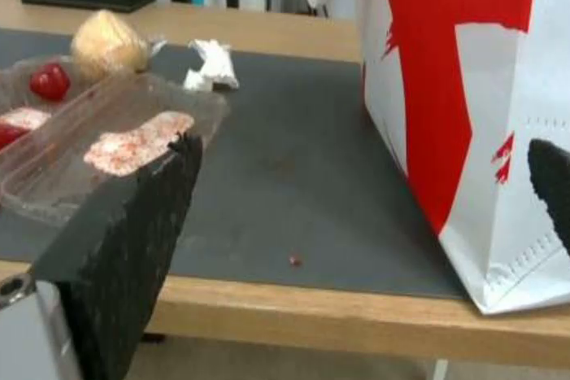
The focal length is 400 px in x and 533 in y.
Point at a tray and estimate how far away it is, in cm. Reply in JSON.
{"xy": [50, 185], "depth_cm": 31.4}
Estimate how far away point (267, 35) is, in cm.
72.1
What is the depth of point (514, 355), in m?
0.24
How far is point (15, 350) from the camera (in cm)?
6.2
